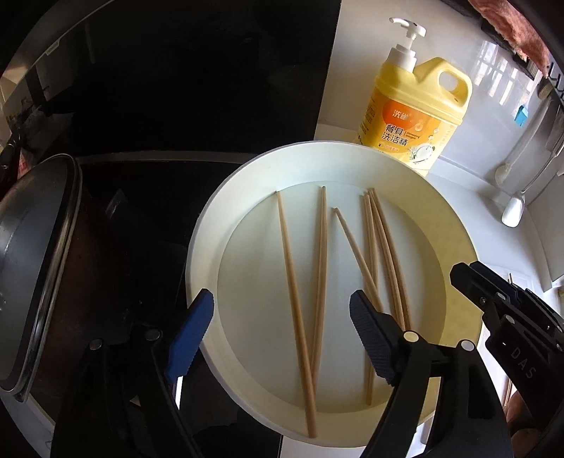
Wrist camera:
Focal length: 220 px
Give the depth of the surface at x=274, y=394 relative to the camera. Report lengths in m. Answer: 0.146 m.
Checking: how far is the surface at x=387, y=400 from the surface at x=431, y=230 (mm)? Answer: 207 mm.
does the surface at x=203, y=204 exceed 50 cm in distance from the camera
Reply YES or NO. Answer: NO.
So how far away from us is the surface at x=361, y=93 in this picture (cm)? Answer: 27.0 cm.
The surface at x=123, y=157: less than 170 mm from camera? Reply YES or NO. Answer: NO.
